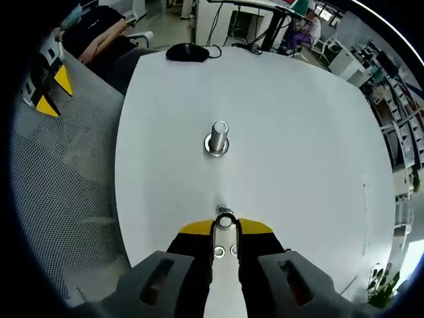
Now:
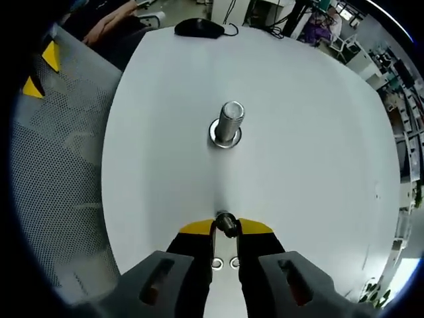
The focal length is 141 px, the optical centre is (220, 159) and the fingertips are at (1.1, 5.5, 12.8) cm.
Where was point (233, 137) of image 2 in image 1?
[223, 147]
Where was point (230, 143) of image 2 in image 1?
[221, 152]
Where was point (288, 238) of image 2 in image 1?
[287, 236]
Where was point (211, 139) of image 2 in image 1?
[206, 150]
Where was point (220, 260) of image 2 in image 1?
[222, 248]
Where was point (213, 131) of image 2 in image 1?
[207, 143]
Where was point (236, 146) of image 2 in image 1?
[226, 154]
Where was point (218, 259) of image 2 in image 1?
[219, 247]
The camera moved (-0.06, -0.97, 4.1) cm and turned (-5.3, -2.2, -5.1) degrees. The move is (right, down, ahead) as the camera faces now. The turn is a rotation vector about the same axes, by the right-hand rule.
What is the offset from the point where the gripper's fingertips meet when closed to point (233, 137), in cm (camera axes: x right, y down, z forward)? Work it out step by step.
Same point in image 1: (223, 147)
Lens distortion: small
With the camera's turn undone = (223, 147) rotated by (5.3, 2.2, 5.1) degrees = (230, 134)
Parallax in x = 230 - 233 = -3 px, too small to triangulate
Depth by eye ≈ 15.0 cm
Right of the camera = (x - centre x) × depth / focal length = (233 - 220) × 15.0 / 141 = 1.4 cm
Down from the camera = (y - centre y) × depth / focal length = (137 - 159) × 15.0 / 141 = -2.3 cm
Offset = (right, down, depth) - fingertips = (1.4, -2.3, 15.0) - (1.1, 5.5, 12.8) = (0.3, -7.8, 2.2) cm
Between the fingers? no
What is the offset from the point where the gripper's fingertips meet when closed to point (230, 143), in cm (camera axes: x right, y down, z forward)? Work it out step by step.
Same point in image 1: (221, 152)
Lens distortion: small
With the camera's turn undone = (221, 152) rotated by (5.3, 2.2, 5.1) degrees = (228, 139)
Parallax in y = 139 - 143 = -4 px, too small to triangulate
Depth by eye ≈ 15.1 cm
Right of the camera = (x - centre x) × depth / focal length = (230 - 220) × 15.1 / 141 = 1.1 cm
Down from the camera = (y - centre y) × depth / focal length = (143 - 159) × 15.1 / 141 = -1.7 cm
Offset = (right, down, depth) - fingertips = (1.1, -1.7, 15.1) - (1.1, 5.5, 12.8) = (0.0, -7.2, 2.3) cm
Between the fingers? no
